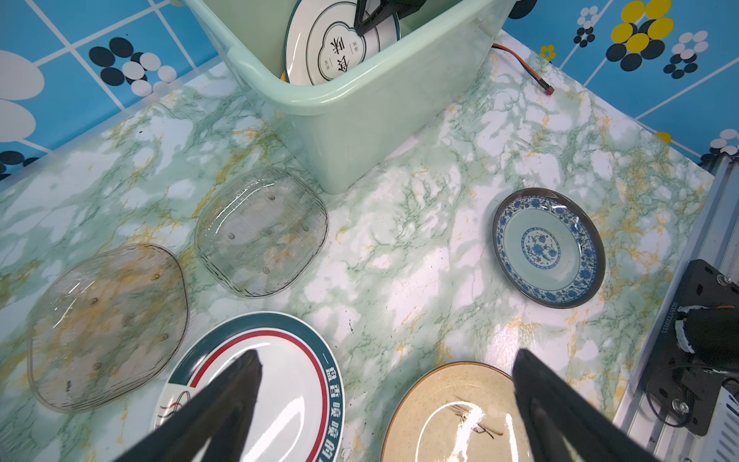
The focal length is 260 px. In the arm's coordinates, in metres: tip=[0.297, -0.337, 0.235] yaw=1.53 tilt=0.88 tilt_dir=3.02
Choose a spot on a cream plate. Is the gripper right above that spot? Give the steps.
Cream plate: pixel (452, 417)
Where the gripper would land: (364, 345)
Error right in the image ~ 0.095 m
Error up in the image ~ -0.065 m
Image right, in the arm's axes = (cos(yaw), sin(yaw)) = (cos(1.53), sin(1.53)) = (0.041, 0.999)
Image up, in the arm's axes = (-sin(yaw), cos(yaw)) = (-0.999, 0.041)
Move = error right * image right + error up * image up = 0.095 * (0.041, 0.999) + (-0.065) * (-0.999, 0.041) = (0.069, 0.092) m
New position = tip + move = (0.297, -0.337) + (0.069, 0.092) = (0.366, -0.245) m
Length of the move = sqrt(0.069**2 + 0.092**2) = 0.115 m
Lined up (within 0.02 m)? 0.115 >= 0.02, so no
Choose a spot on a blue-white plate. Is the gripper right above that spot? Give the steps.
Blue-white plate: pixel (548, 248)
Where the gripper would land: (364, 345)
Error right in the image ~ 0.248 m
Error up in the image ~ 0.111 m
Image right, in the arm's axes = (cos(yaw), sin(yaw)) = (cos(1.53), sin(1.53)) = (0.041, 0.999)
Image up, in the arm's axes = (-sin(yaw), cos(yaw)) = (-0.999, 0.041)
Move = error right * image right + error up * image up = 0.248 * (0.041, 0.999) + 0.111 * (-0.999, 0.041) = (-0.101, 0.252) m
New position = tip + move = (0.297, -0.337) + (-0.101, 0.252) = (0.196, -0.085) m
Length of the move = sqrt((-0.101)**2 + 0.252**2) = 0.271 m
Lined up (within 0.02 m)? 0.271 >= 0.02, so no
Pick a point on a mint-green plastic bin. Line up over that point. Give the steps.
Mint-green plastic bin: pixel (360, 121)
Where the gripper would land: (364, 345)
Error right in the image ~ -0.012 m
Error up in the image ~ 0.185 m
Image right, in the arm's axes = (cos(yaw), sin(yaw)) = (cos(1.53), sin(1.53)) = (0.041, 0.999)
Image up, in the arm's axes = (-sin(yaw), cos(yaw)) = (-0.999, 0.041)
Move = error right * image right + error up * image up = -0.012 * (0.041, 0.999) + 0.185 * (-0.999, 0.041) = (-0.185, -0.004) m
New position = tip + move = (0.297, -0.337) + (-0.185, -0.004) = (0.112, -0.341) m
Length of the move = sqrt((-0.185)**2 + (-0.004)**2) = 0.185 m
Lined up before the move (within 0.02 m)? 0.185 >= 0.02, so no
